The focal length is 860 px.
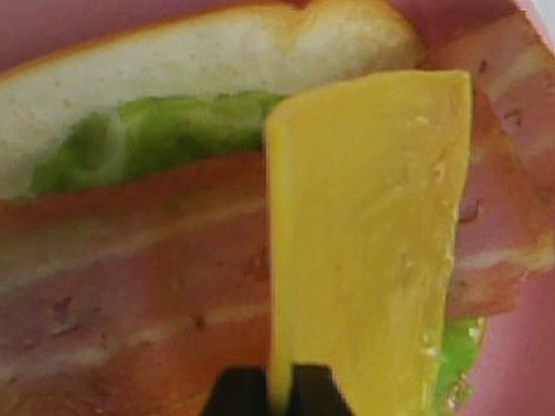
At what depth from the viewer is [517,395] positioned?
0.685 ft

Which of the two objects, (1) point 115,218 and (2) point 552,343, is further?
(2) point 552,343

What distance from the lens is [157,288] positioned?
15.8 centimetres

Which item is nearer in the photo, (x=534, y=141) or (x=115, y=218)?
(x=115, y=218)

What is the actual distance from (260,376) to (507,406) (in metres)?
0.116

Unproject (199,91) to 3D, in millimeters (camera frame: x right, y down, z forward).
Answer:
(-15, -22, 165)

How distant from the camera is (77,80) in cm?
15.9

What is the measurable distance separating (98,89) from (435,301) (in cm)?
7.6

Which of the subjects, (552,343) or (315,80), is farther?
(552,343)

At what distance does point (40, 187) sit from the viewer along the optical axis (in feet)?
0.510

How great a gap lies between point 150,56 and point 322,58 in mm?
35

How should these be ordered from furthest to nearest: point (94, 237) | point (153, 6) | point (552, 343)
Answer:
point (552, 343), point (153, 6), point (94, 237)

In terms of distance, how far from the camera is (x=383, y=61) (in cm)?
17.8

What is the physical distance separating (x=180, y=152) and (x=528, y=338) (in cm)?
10.1

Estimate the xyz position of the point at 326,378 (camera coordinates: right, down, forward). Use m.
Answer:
(0.006, 0.022, 0.112)

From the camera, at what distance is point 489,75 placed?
6.96 inches

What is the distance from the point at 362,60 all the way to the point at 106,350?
7.7 cm

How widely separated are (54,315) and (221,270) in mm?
31

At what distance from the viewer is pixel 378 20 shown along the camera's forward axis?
0.179 metres

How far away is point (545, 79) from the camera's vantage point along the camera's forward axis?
0.592ft

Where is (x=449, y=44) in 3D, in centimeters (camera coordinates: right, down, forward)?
(3.5, -3.3, 17.6)

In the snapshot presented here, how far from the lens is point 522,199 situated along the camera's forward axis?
0.181 metres

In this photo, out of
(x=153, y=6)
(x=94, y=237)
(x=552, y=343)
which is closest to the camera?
(x=94, y=237)
